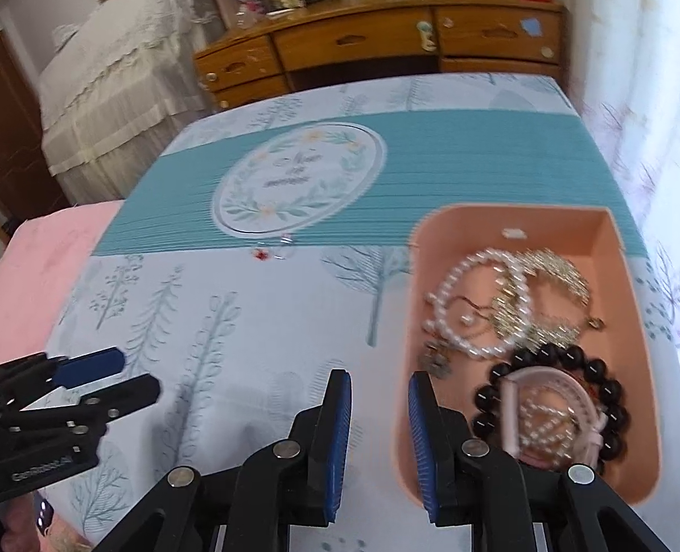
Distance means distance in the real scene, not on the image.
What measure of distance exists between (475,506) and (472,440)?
0.020 metres

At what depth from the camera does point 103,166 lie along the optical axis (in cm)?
147.1

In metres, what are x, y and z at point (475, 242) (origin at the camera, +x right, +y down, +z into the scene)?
(0.093, -0.024, 0.227)

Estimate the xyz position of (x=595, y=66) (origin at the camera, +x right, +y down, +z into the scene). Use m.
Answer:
(0.465, -0.415, 0.437)

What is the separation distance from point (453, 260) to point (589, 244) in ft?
0.336

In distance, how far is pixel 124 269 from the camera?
0.376 metres

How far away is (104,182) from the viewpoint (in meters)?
1.564

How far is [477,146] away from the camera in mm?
324

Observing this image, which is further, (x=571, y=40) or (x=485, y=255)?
(x=571, y=40)

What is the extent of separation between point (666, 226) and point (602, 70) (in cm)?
37.6

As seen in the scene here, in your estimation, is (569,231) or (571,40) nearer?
(569,231)

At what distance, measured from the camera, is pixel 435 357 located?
0.198 meters

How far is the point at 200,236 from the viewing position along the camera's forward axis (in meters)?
0.357

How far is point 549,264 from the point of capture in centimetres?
20.0

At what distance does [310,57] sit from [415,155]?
0.847m

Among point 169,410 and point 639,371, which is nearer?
point 639,371

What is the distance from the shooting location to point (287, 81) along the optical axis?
1.039 m
